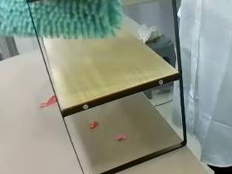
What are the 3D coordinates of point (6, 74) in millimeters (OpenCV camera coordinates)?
(-403, -50, 1050)

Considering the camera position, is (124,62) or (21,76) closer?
(124,62)

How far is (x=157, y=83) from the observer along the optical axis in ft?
1.583

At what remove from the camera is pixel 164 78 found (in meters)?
0.483

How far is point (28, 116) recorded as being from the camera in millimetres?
773

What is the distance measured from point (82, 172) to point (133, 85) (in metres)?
0.206

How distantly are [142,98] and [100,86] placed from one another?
0.866 feet

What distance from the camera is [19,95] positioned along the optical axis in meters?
0.883

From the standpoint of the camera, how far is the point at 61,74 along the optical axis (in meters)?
0.564

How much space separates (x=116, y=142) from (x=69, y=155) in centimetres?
10.3

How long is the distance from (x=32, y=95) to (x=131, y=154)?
1.380ft

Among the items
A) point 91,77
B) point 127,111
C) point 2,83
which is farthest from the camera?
point 2,83

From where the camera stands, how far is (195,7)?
640 mm

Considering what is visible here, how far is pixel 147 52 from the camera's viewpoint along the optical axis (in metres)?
0.576

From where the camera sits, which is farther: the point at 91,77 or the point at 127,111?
the point at 127,111

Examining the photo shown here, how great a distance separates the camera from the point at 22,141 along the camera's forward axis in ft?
2.228

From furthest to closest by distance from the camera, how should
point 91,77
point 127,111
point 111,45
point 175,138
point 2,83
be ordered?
point 2,83 → point 127,111 → point 111,45 → point 175,138 → point 91,77

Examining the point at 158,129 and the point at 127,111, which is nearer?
the point at 158,129

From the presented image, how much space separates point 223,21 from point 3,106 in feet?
2.084

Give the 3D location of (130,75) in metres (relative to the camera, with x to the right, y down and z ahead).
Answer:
(0.024, -0.020, 0.508)

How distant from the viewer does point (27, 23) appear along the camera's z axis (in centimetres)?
55.8

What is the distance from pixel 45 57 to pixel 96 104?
284mm

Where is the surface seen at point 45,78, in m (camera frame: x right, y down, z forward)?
(-0.229, -0.029, 0.951)
